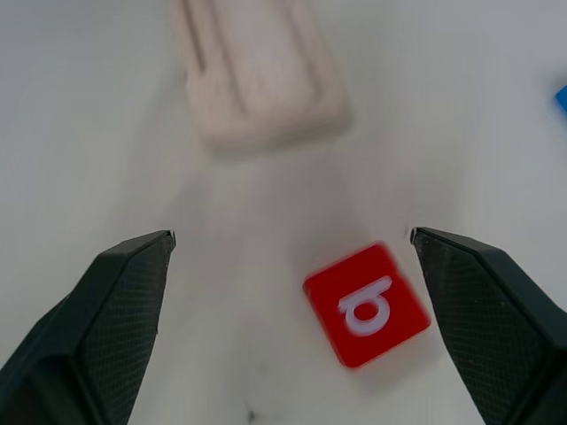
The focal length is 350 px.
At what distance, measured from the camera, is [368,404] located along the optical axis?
0.381 feet

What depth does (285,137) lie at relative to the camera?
0.150 m

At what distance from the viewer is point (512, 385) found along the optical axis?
0.206 ft

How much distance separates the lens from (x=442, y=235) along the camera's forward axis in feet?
0.300

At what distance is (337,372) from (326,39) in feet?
0.474

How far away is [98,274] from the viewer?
6.8 centimetres

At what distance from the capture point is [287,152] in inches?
5.91

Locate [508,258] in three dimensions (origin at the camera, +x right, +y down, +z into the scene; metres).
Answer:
(0.048, 0.010, 0.073)

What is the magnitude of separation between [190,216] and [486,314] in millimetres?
107

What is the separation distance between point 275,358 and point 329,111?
0.103m

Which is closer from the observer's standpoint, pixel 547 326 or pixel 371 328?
pixel 547 326

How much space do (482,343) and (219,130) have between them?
0.395ft

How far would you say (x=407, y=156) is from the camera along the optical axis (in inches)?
5.87

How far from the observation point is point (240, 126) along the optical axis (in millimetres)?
149

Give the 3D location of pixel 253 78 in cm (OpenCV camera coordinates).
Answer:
(-1.1, -6.0, 15.6)

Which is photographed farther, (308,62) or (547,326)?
(308,62)

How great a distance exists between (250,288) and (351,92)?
9.7 cm

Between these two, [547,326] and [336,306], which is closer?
[547,326]

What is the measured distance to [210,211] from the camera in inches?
5.59

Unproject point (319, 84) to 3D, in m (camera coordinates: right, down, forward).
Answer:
(0.018, -0.057, 0.156)

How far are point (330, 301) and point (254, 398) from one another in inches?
1.66
